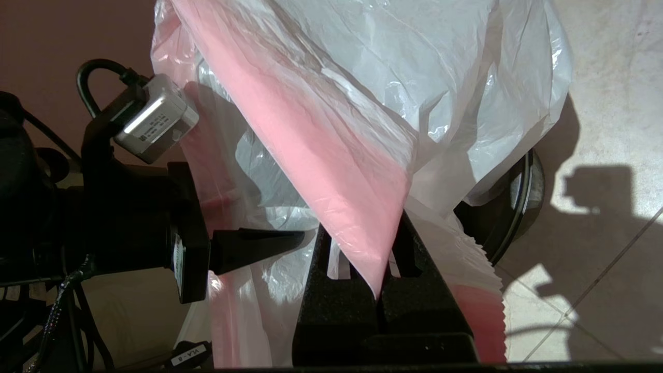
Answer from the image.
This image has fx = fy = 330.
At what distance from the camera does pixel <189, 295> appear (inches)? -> about 8.8 in
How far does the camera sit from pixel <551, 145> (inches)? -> about 17.7 in
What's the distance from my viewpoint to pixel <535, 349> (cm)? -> about 44.3 cm
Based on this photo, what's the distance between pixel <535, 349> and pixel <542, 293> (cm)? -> about 7.6 cm
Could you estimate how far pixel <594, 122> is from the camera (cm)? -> about 41.9 cm
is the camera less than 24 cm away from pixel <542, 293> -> no
